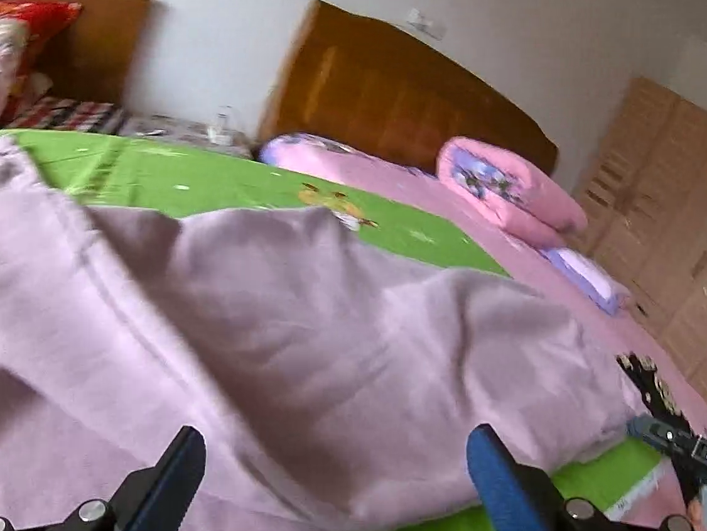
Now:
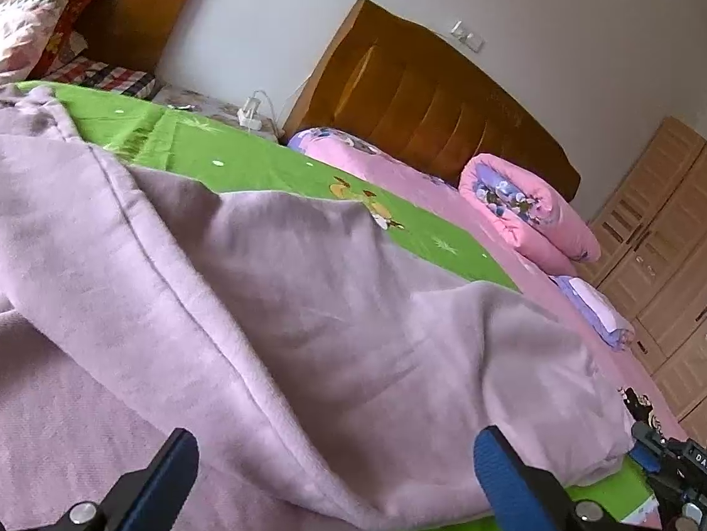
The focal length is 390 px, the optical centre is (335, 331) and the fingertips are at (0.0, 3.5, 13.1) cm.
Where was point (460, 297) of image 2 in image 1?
[433, 288]
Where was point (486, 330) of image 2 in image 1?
[464, 317]
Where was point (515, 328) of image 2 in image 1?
[496, 311]
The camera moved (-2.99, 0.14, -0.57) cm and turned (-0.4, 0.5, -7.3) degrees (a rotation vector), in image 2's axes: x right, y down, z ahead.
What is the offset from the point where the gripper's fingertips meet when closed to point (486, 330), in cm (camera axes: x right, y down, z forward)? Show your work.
Match in image 1: (464, 317)
Lens distortion: too large to triangulate
Depth by eye ~ 30.5 cm
Right of the camera ~ 12.5 cm
Down from the camera ~ -0.1 cm
From the fingertips = (right, down, depth) - fingertips = (12.5, -0.1, 30.5) - (0.0, 3.5, 13.1) = (12.5, -3.6, 17.4) cm
Is that point where the fingertips would close? no
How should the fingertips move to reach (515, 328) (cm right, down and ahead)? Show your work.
Match in image 1: (496, 311)
Lens distortion: too large to triangulate
Depth by eye ~ 32.5 cm
Right of the camera ~ 16.2 cm
Down from the camera ~ -0.2 cm
From the fingertips = (right, down, depth) - fingertips = (16.2, -0.2, 32.5) - (0.0, 3.5, 13.1) = (16.2, -3.7, 19.4) cm
Is that point where the fingertips would close? no
